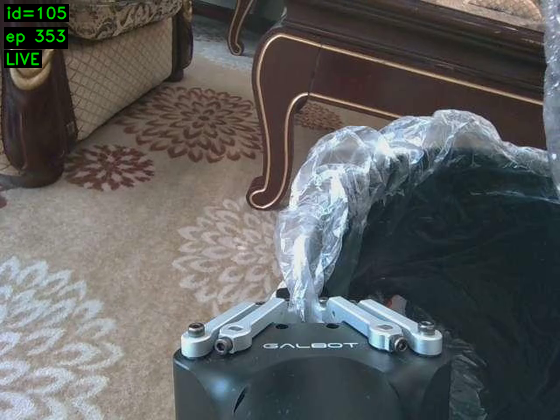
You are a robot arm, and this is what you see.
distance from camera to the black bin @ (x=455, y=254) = 0.27 meters
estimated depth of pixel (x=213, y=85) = 1.49 meters
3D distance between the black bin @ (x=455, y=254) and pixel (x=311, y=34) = 0.51 meters
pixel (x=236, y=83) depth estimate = 1.57 meters
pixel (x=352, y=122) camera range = 1.48 meters
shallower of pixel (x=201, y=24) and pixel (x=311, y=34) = pixel (x=311, y=34)
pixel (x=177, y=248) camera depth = 0.72 meters
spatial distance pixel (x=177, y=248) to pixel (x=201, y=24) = 2.08 meters
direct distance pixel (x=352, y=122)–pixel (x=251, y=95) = 0.45 meters
